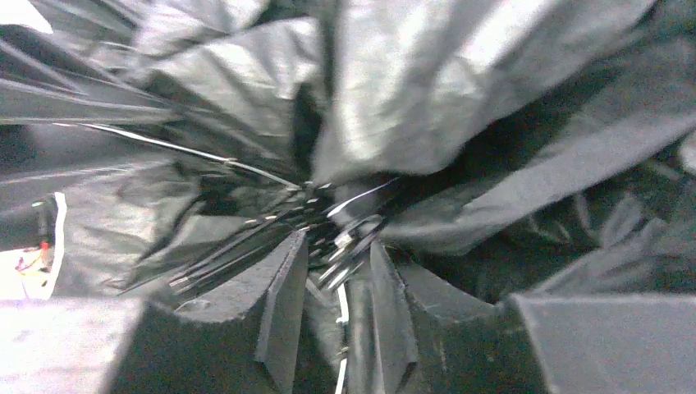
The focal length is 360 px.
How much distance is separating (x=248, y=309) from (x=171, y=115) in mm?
154

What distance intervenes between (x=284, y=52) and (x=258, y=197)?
9.2 cm

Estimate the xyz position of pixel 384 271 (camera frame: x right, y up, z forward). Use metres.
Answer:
(0.013, -0.024, 0.114)

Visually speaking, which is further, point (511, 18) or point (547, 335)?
point (511, 18)

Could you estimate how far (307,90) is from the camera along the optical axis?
176mm

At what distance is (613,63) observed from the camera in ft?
0.462

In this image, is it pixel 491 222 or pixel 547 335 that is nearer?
pixel 547 335

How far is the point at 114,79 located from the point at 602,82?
0.222 metres

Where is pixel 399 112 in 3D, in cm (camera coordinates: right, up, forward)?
(1.8, 2.8, 11.6)

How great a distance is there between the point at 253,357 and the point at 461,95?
0.320 ft

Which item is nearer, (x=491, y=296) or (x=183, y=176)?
(x=491, y=296)

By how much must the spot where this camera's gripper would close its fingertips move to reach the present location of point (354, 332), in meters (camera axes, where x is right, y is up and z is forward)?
(0.009, -0.069, 0.079)

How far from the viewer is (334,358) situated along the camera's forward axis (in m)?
0.235

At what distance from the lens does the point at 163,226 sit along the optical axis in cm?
23.4

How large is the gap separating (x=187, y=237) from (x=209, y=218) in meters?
0.020

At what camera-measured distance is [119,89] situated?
0.569 feet

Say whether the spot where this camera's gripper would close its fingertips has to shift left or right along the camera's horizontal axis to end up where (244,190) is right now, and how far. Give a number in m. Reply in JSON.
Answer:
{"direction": "left", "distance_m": 0.061}

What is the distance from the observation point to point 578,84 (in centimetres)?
14.1

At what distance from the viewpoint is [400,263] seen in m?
0.105

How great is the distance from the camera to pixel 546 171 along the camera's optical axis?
125mm

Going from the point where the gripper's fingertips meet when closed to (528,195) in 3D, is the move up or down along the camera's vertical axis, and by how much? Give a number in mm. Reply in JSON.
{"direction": "up", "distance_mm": 18}

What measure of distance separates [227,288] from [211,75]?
0.132 m

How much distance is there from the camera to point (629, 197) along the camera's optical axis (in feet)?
0.521

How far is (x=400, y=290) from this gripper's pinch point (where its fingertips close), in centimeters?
6.4

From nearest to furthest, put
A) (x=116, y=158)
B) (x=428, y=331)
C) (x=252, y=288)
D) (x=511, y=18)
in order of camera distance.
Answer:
(x=428, y=331) → (x=252, y=288) → (x=511, y=18) → (x=116, y=158)

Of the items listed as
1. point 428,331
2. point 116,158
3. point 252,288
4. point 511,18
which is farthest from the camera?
point 116,158

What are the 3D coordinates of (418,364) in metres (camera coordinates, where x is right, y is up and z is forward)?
(0.014, -0.033, 0.069)
